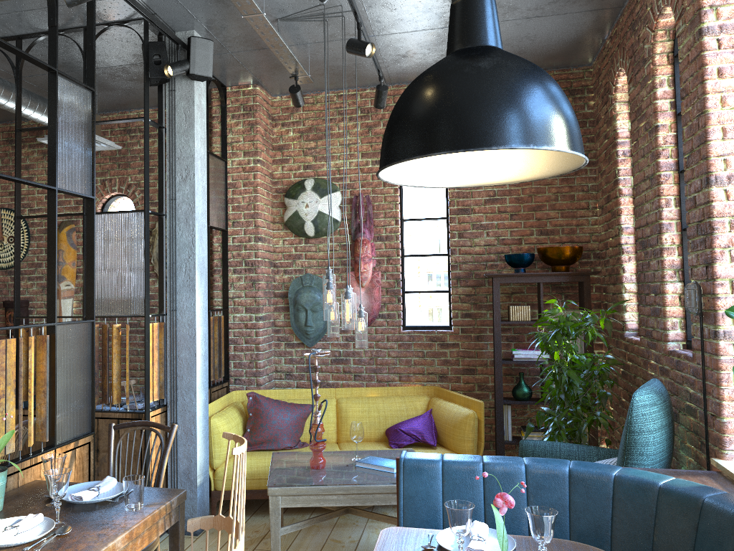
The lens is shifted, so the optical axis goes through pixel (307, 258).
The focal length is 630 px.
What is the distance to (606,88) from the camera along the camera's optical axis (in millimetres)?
4563

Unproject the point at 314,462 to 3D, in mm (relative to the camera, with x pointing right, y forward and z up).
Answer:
(46, 3737, -1201)

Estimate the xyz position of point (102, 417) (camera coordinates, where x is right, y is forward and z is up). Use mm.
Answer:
(-1289, 3981, -995)

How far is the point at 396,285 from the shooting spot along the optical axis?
5344mm

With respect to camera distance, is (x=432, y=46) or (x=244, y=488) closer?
(x=244, y=488)

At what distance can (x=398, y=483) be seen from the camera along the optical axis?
9.49 feet

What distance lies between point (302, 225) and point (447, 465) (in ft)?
10.0

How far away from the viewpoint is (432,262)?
5.39 meters

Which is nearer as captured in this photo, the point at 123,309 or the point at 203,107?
the point at 123,309

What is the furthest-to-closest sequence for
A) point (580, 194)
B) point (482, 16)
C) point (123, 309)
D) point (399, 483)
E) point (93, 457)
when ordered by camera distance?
point (580, 194) → point (123, 309) → point (93, 457) → point (399, 483) → point (482, 16)

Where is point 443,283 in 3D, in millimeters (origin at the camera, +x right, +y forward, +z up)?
(1158, 5365, -202)

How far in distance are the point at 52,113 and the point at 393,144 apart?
2.20 meters

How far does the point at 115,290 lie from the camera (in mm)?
4018

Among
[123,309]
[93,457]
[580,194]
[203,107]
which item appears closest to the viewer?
[93,457]

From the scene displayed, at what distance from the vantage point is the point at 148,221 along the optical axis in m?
4.01

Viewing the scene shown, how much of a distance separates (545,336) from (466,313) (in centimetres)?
125

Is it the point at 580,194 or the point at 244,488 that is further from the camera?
the point at 580,194

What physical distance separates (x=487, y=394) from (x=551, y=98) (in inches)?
159

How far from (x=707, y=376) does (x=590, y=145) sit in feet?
8.79

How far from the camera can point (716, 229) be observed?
8.84ft

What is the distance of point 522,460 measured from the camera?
106 inches

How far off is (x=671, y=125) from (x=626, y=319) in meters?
1.43

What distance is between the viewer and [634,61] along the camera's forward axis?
12.5ft
